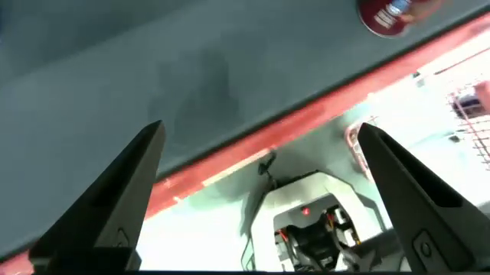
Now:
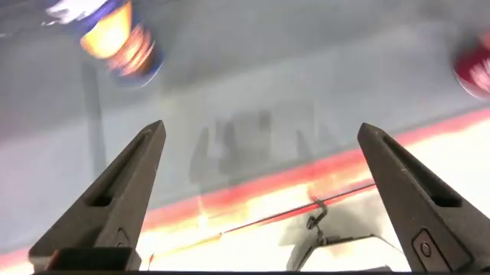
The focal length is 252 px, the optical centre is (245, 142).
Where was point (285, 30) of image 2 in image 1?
out of view
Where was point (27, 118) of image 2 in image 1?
out of view
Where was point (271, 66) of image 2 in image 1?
[159, 26]
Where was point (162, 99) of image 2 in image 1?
[13, 92]
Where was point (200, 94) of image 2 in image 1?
[68, 78]
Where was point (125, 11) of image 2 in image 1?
out of view
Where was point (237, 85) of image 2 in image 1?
[118, 59]
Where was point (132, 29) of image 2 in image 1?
out of view
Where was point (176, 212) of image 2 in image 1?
hidden
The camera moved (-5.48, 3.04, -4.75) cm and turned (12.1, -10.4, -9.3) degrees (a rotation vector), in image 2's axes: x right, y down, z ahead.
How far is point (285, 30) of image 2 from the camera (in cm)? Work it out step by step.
Same point in image 1: out of view, so can't triangulate
Depth by eye: about 33.5 cm
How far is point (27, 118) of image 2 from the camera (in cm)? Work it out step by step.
Same point in image 1: out of view, so can't triangulate
Depth by eye: about 31.8 cm
